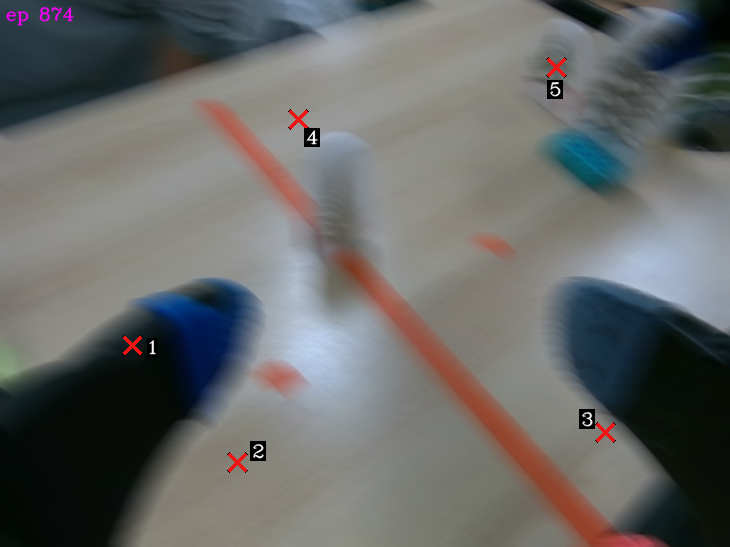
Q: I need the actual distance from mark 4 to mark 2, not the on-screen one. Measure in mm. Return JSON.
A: {"answer_mm": 363}
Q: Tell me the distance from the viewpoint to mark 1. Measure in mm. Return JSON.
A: {"answer_mm": 80}
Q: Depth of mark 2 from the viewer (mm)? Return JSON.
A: {"answer_mm": 287}
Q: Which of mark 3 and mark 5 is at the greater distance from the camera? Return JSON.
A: {"answer": "mark 5"}
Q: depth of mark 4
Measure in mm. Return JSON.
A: {"answer_mm": 495}
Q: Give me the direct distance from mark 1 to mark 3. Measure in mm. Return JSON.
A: {"answer_mm": 323}
